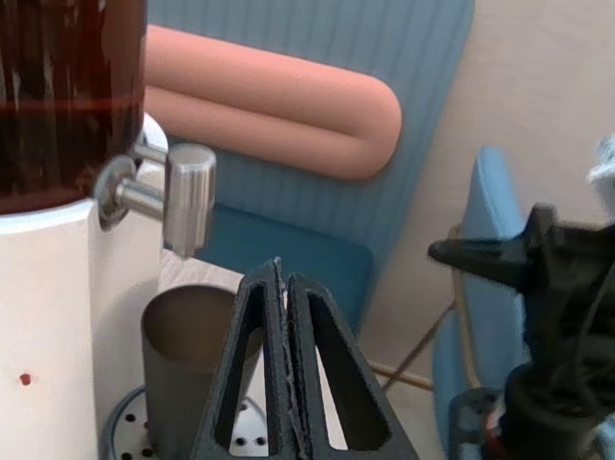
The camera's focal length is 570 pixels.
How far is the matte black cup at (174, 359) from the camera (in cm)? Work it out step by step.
Actual span ≈ 11.5 cm
Edges: (151, 445), (195, 285)
Apparent span = √((195 − 151)² + (445 − 285)²) = 166 px
Depth = focal length × actual span / apparent span = 570 × 11.5 / 166 = 39.5 cm
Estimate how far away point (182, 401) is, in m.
0.34
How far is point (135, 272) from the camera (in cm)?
37.6
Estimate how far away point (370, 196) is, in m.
1.27
